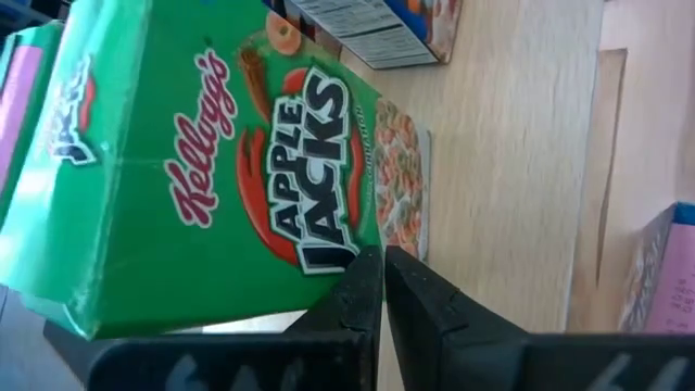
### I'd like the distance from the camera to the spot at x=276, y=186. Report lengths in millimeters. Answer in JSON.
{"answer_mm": 85}

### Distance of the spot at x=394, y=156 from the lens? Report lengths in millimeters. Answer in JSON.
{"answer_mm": 128}

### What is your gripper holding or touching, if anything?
Apparently the green Apple Jacks box

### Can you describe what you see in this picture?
A green Kellogg's Apple Jacks cereal box is tilted above a light wooden surface, with parts of other boxes at the edges and a black gripper at the bottom.

